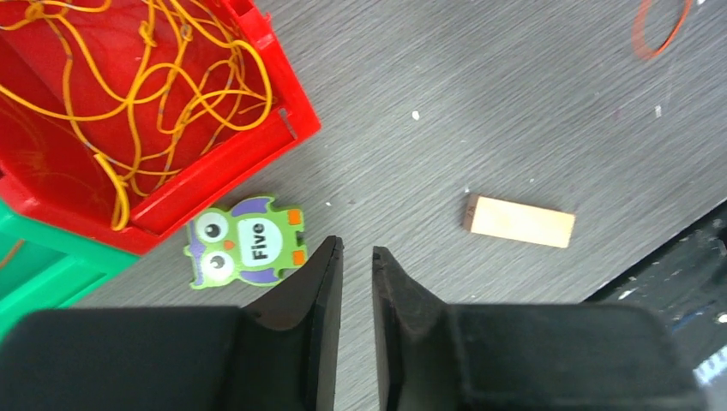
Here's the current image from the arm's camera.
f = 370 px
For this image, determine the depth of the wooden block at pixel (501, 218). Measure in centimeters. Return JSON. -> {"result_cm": 24.7}
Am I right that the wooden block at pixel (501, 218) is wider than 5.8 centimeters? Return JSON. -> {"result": false}
